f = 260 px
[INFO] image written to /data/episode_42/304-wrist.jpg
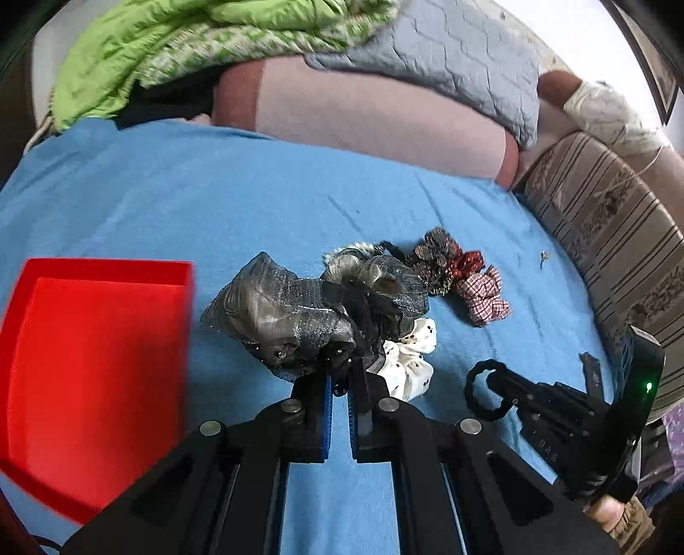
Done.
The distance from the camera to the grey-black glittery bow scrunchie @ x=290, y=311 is 100 millimetres.
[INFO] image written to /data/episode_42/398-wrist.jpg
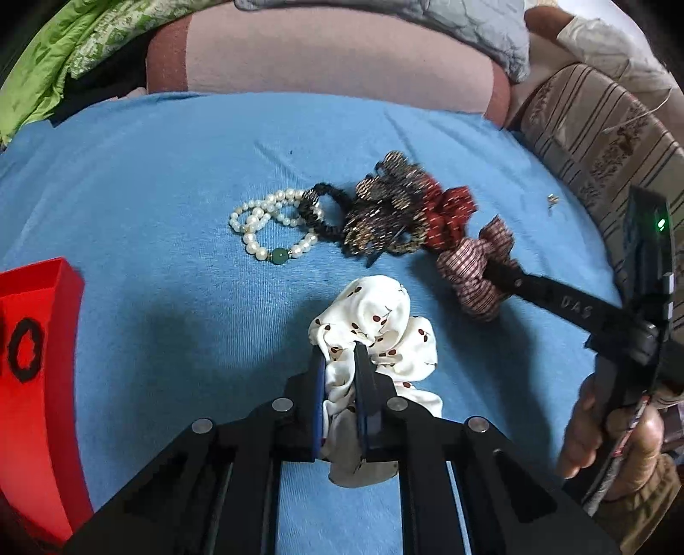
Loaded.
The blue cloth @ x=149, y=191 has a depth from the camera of 188 millimetres.
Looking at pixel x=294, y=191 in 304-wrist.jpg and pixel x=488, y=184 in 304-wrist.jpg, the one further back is pixel x=488, y=184 in 304-wrist.jpg.
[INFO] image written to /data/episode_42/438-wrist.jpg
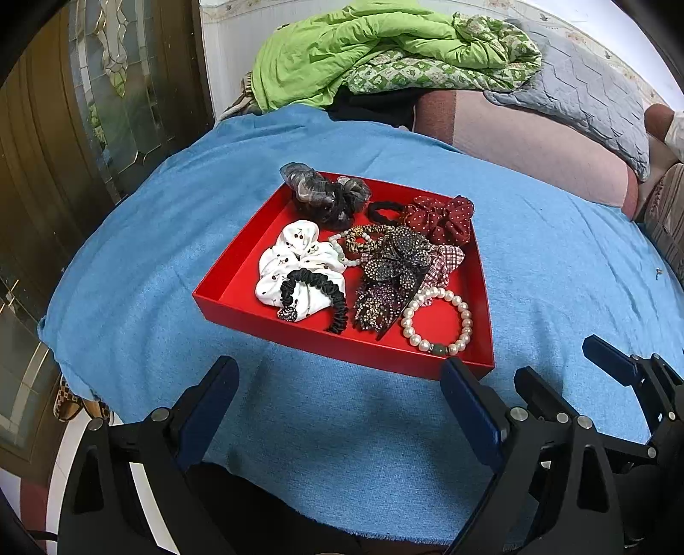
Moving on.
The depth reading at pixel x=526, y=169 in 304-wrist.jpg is 578 millimetres.
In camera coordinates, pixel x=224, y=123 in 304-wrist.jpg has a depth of 429 millimetres.
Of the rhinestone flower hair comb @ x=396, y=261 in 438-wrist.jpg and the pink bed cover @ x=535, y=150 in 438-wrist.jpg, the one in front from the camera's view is the rhinestone flower hair comb.
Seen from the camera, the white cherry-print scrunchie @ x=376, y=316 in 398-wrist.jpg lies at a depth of 116 millimetres.
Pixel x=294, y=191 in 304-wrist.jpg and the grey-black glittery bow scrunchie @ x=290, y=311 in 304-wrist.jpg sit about 293 millimetres from each other.
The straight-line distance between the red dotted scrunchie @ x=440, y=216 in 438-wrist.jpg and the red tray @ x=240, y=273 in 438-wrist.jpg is 224 millimetres.
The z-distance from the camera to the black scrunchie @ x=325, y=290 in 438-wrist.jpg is 197 millimetres.
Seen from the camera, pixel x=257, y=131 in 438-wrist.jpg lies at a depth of 518 millimetres.
